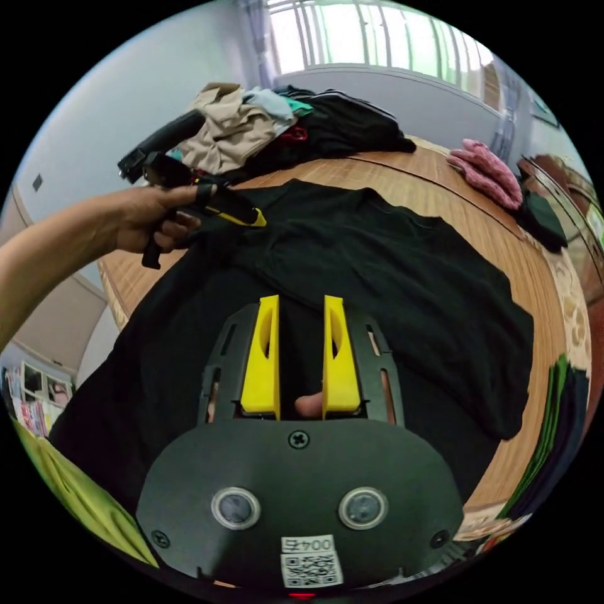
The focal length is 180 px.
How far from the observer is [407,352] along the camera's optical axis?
0.183 meters

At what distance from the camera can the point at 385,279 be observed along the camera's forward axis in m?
0.234

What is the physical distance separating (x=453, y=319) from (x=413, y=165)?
66.5cm

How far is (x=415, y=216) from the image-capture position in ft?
1.014

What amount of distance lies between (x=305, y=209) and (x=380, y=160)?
475 millimetres

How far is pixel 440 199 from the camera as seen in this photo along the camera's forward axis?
36.1 centimetres

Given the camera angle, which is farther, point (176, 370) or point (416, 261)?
point (416, 261)

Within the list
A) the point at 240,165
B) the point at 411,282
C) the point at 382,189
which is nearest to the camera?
the point at 411,282

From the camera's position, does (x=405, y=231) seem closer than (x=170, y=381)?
No

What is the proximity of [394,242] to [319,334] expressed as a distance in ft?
0.694

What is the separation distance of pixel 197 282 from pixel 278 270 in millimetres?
151

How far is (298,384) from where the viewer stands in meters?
0.191

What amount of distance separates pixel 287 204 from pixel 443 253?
33.4 cm

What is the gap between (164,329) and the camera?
0.237m

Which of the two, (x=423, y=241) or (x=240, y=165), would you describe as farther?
(x=240, y=165)

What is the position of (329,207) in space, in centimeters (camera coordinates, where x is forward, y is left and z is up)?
(33.7, -5.5, 20.9)

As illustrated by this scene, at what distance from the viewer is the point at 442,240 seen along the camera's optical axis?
265 mm

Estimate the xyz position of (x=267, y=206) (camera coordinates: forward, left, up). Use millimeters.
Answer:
(346, 79, 217)

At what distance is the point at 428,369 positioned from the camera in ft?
0.560

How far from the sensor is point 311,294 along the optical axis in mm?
232

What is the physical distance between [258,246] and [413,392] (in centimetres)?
31.1

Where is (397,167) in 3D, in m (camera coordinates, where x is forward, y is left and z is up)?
(0.456, -0.339, 0.495)

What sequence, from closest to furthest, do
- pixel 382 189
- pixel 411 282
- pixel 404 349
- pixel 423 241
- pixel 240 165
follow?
pixel 404 349
pixel 411 282
pixel 423 241
pixel 382 189
pixel 240 165
